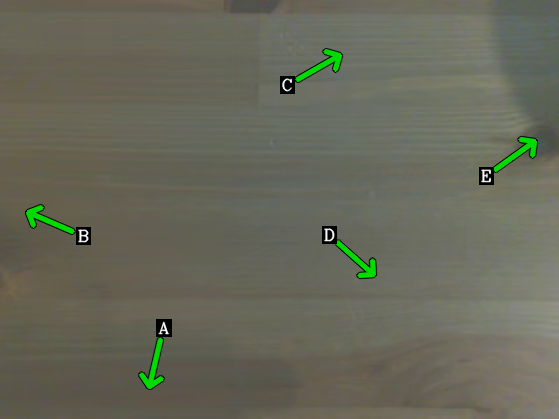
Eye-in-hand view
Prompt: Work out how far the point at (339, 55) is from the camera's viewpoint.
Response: About 26.1 cm.

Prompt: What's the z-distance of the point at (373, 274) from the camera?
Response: About 24.9 cm.

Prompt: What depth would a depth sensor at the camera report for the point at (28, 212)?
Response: About 25.3 cm.

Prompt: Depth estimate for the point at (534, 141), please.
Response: About 25.6 cm.

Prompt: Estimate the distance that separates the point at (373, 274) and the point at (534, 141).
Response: About 10.0 cm.

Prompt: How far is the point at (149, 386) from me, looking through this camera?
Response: About 24.3 cm.

